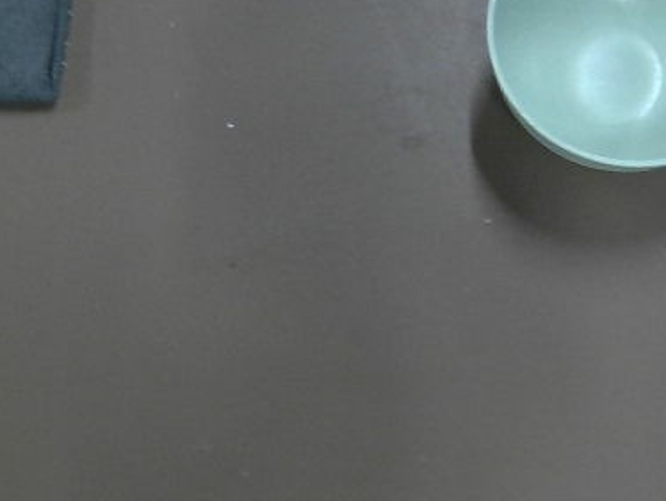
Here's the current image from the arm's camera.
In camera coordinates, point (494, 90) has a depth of 43.0 cm.
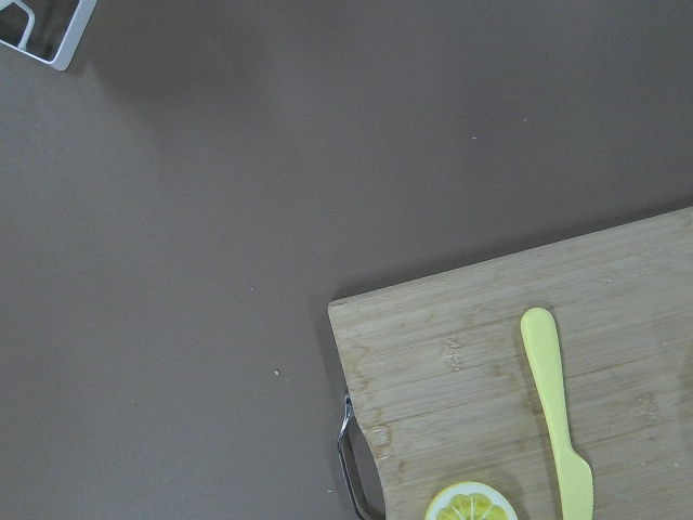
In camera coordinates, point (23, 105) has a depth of 34.4 cm.
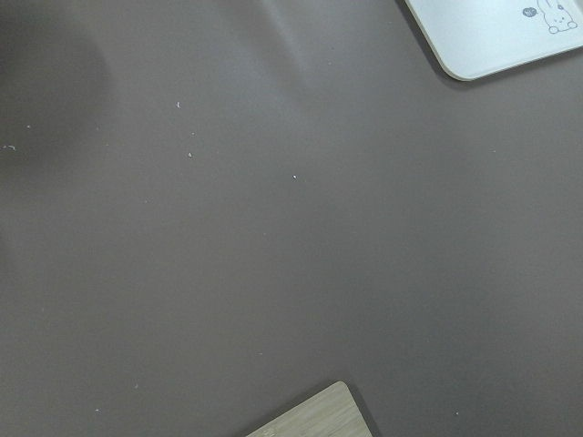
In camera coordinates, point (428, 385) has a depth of 43.3 cm.
